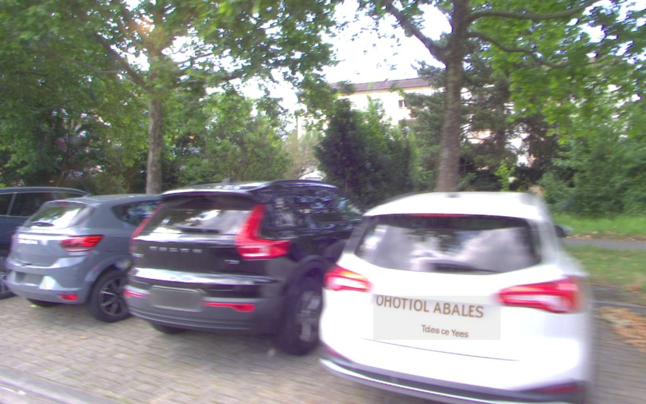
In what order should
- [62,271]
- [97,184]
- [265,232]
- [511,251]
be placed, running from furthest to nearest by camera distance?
1. [97,184]
2. [62,271]
3. [265,232]
4. [511,251]

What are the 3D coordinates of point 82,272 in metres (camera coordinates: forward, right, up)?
(4.84, -2.73, -0.77)

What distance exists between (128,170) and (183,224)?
33034 mm

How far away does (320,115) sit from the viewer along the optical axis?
18228 mm

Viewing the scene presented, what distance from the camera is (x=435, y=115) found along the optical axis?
2371cm

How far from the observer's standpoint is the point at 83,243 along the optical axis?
4.96m

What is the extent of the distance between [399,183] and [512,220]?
1368 cm

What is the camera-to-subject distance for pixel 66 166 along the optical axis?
27.4 m

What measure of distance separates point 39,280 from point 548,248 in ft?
17.4

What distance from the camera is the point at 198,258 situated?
11.8 feet

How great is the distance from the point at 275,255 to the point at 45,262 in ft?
10.1

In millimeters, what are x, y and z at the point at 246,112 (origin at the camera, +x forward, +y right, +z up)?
(18066, -3245, 3681)

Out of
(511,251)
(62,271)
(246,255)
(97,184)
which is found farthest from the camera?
(97,184)

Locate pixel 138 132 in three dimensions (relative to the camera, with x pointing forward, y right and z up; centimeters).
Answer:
(2412, -1046, 382)

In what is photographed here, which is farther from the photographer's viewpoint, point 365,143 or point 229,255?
point 365,143

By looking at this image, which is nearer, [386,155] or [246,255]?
[246,255]

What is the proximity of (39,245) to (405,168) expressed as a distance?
13.1 m

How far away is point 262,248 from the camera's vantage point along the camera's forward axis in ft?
12.0

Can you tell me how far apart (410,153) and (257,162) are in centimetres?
956

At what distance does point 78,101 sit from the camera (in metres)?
20.8

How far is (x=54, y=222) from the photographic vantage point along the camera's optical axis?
5.05 metres

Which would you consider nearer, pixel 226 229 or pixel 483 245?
pixel 483 245

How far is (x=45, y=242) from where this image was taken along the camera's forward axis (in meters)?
4.91
